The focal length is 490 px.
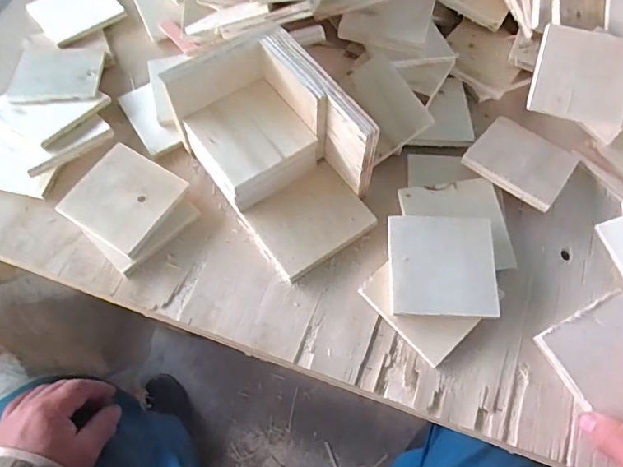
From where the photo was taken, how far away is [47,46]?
0.611m

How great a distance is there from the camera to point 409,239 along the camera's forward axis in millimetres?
448

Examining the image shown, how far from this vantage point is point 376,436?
0.977 meters

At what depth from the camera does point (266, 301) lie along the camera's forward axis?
0.452 m

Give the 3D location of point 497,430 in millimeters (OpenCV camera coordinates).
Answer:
(152, 161, 398)

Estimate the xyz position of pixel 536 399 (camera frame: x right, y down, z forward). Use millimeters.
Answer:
(188, 139, 407)

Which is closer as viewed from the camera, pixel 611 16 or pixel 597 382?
pixel 597 382

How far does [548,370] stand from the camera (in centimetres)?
42.0

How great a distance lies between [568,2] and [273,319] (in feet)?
1.532

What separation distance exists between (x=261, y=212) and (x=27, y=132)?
266mm

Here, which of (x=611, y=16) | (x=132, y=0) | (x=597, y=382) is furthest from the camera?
(x=132, y=0)

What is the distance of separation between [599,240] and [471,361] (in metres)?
0.183

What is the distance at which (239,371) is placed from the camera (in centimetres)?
104.2

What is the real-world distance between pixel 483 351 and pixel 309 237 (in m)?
0.188

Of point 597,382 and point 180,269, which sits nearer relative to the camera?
point 597,382

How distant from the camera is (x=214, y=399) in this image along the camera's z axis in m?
1.025

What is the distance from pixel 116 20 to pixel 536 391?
649 millimetres

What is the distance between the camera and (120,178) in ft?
1.601

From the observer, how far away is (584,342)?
1.349 ft

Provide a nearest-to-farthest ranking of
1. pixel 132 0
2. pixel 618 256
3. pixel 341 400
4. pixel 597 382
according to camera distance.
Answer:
pixel 597 382 → pixel 618 256 → pixel 132 0 → pixel 341 400

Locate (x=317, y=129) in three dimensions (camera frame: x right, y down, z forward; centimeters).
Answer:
(0.5, -9.8, 45.8)

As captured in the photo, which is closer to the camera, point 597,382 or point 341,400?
point 597,382

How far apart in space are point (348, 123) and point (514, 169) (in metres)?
0.183
